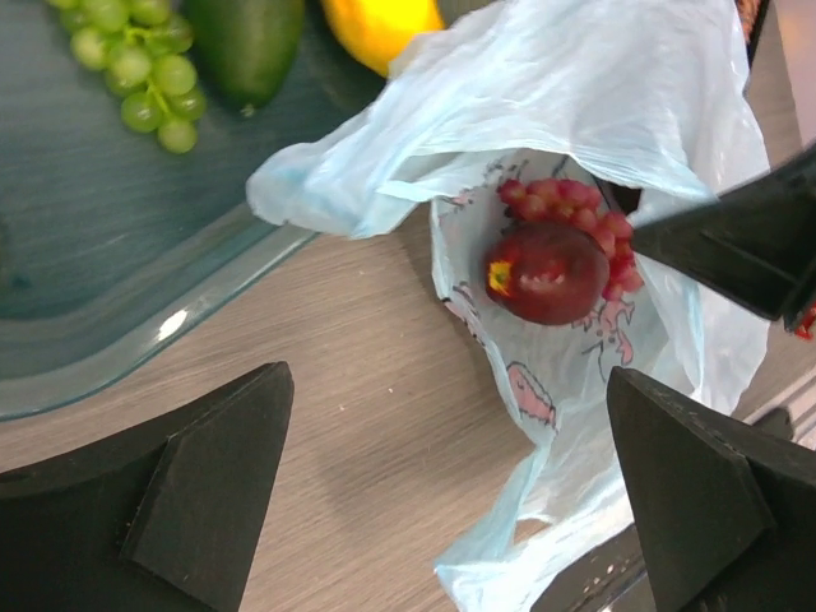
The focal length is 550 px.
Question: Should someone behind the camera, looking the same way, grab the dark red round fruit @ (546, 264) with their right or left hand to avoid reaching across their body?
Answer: right

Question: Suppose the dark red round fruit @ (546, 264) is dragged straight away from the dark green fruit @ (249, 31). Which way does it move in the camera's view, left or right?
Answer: right

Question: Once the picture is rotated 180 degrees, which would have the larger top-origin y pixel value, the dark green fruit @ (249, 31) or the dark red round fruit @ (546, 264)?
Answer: the dark green fruit

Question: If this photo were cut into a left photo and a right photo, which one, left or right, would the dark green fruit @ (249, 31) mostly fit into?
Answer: left

